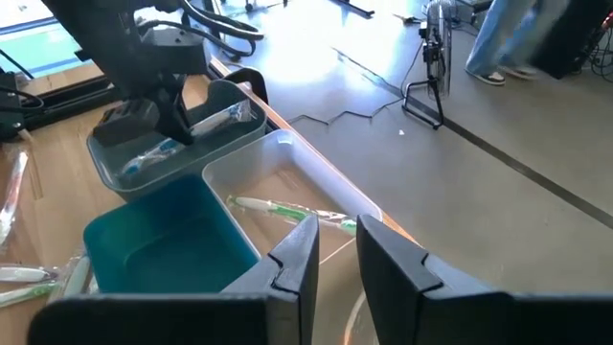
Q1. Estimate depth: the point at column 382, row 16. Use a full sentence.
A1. The point at column 382, row 16 is at a depth of 2.900 m.

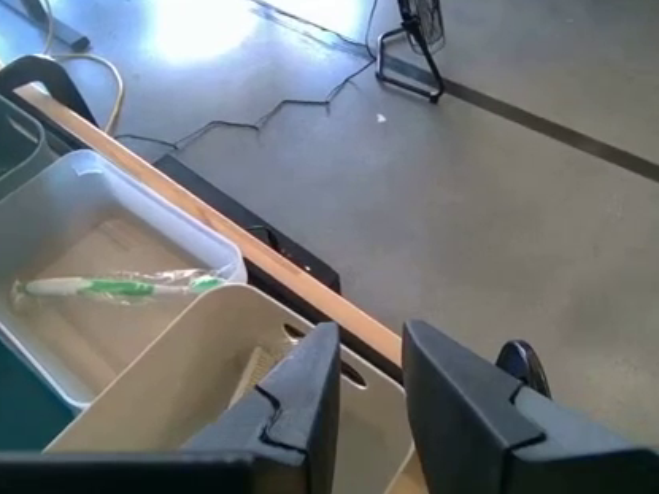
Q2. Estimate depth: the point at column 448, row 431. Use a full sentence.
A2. The point at column 448, row 431 is at a depth of 0.077 m.

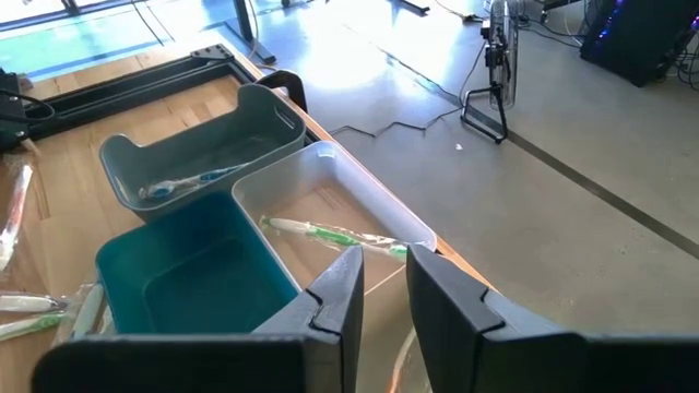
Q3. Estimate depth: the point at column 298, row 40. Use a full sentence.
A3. The point at column 298, row 40 is at a depth of 2.602 m.

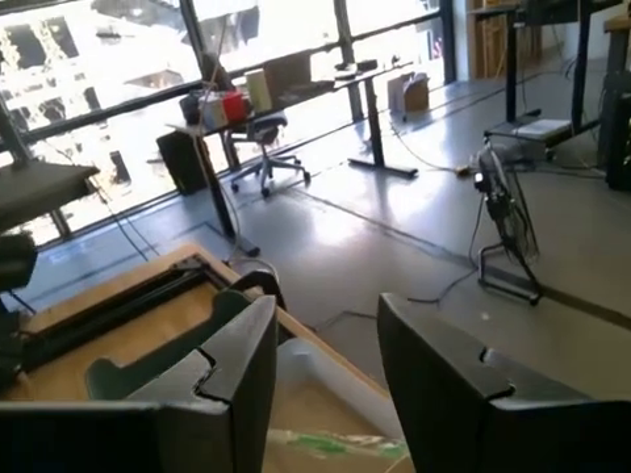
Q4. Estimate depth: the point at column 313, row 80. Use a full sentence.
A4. The point at column 313, row 80 is at a depth of 2.761 m.

